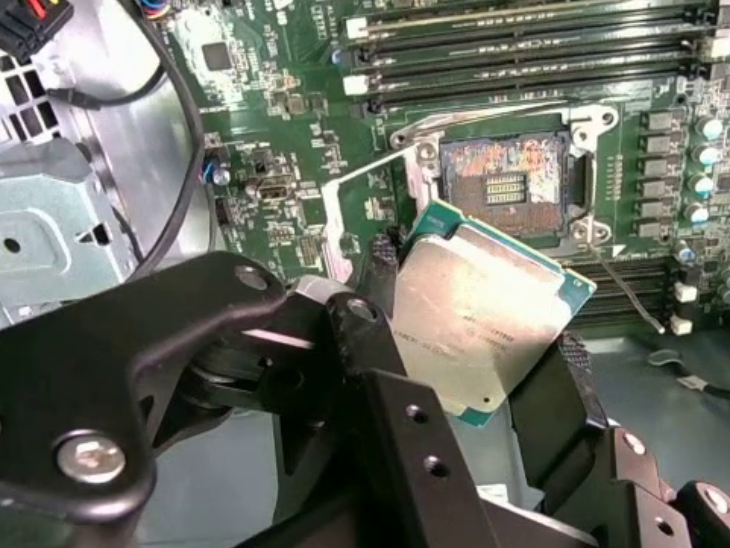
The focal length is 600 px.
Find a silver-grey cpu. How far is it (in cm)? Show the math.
Position in the image: (474, 313)
Edge pixels: (396, 279), (540, 357)
Span in the image = √((540 - 396)² + (357 - 279)²) = 164 px
Actual span ≈ 4.2 cm
Distance from the camera = focal length × actual span / span in the image = 600 × 4.2 / 164 = 15.4 cm
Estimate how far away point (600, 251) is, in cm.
30.6
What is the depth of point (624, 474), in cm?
11.0
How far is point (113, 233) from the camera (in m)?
0.225
